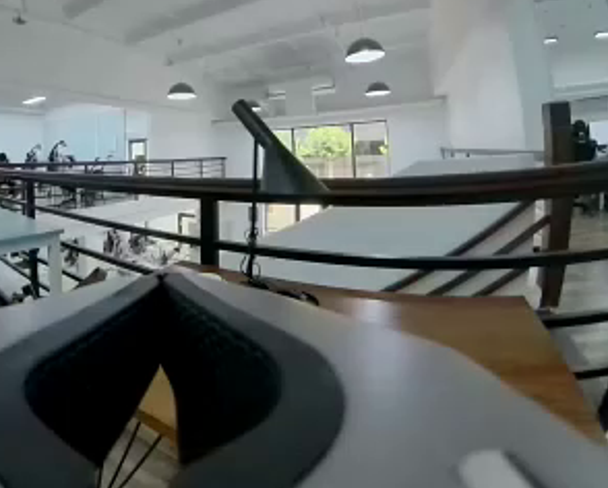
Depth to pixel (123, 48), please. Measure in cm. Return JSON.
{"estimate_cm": 496.0}
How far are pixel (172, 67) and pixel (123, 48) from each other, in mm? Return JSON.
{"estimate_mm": 1276}
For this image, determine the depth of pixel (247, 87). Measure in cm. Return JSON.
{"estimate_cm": 685.5}
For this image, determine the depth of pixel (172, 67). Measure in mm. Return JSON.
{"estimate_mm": 5899}
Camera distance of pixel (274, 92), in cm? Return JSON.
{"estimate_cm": 682.1}
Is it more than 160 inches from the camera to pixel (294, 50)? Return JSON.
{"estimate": true}
